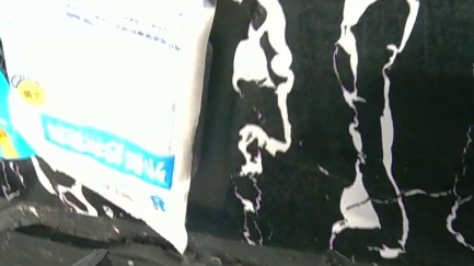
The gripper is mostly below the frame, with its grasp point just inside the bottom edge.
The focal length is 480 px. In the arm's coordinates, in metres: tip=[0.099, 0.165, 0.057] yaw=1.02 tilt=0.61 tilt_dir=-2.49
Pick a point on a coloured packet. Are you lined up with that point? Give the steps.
Coloured packet: at (104, 45)
Where the gripper would land, going straight down: (278, 186)
Offset right in the image ≈ -0.058 m
Offset up in the image ≈ 0.049 m
Image right, in the arm's axes = (cos(yaw), sin(yaw)) = (cos(1.02), sin(1.02)) = (0.523, 0.852)
Image up, in the arm's axes = (-sin(yaw), cos(yaw)) = (-0.852, 0.523)
Move = offset right × image right + offset up × image up = -0.058 × (0.523, 0.852) + 0.049 × (-0.852, 0.523) = (-0.072, -0.024) m
Target = tip + move = (0.099, 0.165) + (-0.072, -0.024) = (0.027, 0.141) m
Distance to move = √((-0.072)² + (-0.024)²) = 0.076 m
Lined up (within 0.02 m)? 0.076 ≥ 0.02, so no
